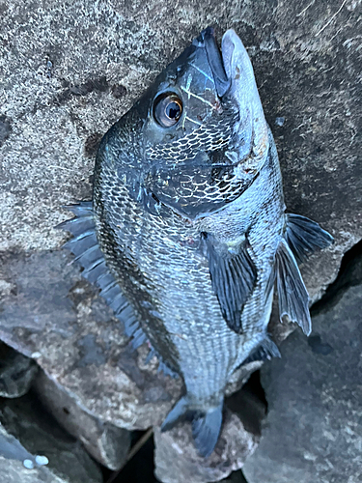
(1) What distance separates the rock at (85, 425) from the camera?
Solution: 36.6 centimeters.
(2) Please report the distance between the lens and pixel (101, 95).
Solution: 24.0 centimeters.
(3) Depth reading at pixel (29, 189)?
Solution: 27.0 centimeters.
